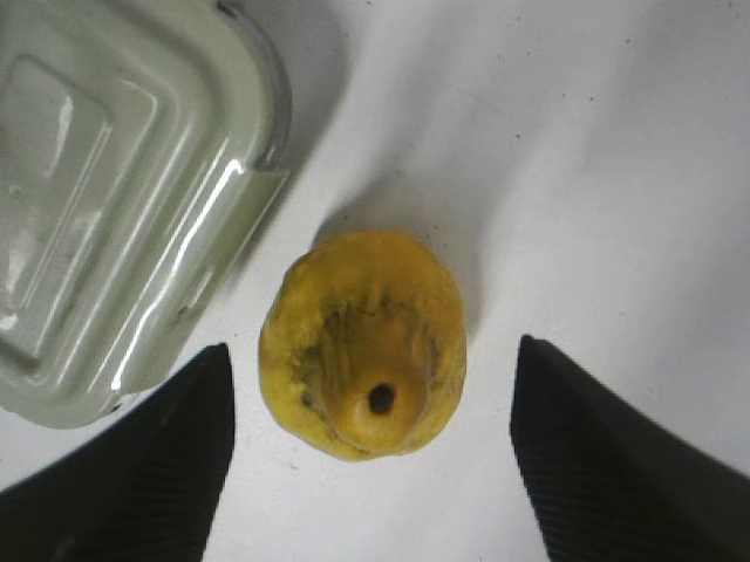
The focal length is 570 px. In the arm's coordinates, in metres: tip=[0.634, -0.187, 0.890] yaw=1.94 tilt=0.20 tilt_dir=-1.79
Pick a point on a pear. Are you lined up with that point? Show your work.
Pear: pixel (365, 340)
Where the gripper would land: (378, 358)
Offset right in the image ≈ -0.004 m
Offset up in the image ≈ 0.001 m
Image right, in the arm's axes = (cos(yaw), sin(yaw)) = (cos(1.94), sin(1.94)) = (-0.361, 0.933)
Image up, in the arm's axes = (-sin(yaw), cos(yaw)) = (-0.933, -0.361)
Move = offset right × image right + offset up × image up = -0.004 × (-0.361, 0.933) + 0.001 × (-0.933, -0.361) = (0.001, -0.004) m
Goal = tip + move = (0.634, -0.187) + (0.001, -0.004) = (0.635, -0.191) m
Distance to move = √(0.001² + (-0.004)²) = 0.004 m
Lined up (within 0.02 m)? 0.004 < 0.02, so yes
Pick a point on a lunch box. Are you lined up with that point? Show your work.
Lunch box: pixel (107, 176)
Where the gripper would land: (378, 358)
Offset right in the image ≈ -0.075 m
Offset up in the image ≈ 0.036 m
Image right, in the arm's axes = (cos(yaw), sin(yaw)) = (cos(1.94), sin(1.94)) = (-0.361, 0.933)
Image up, in the arm's axes = (-sin(yaw), cos(yaw)) = (-0.933, -0.361)
Move = offset right × image right + offset up × image up = -0.075 × (-0.361, 0.933) + 0.036 × (-0.933, -0.361) = (-0.007, -0.083) m
Goal = tip + move = (0.634, -0.187) + (-0.007, -0.083) = (0.627, -0.270) m
Distance to move = √((-0.007)² + (-0.083)²) = 0.083 m
Lined up (within 0.02 m)? 0.083 ≥ 0.02, so no
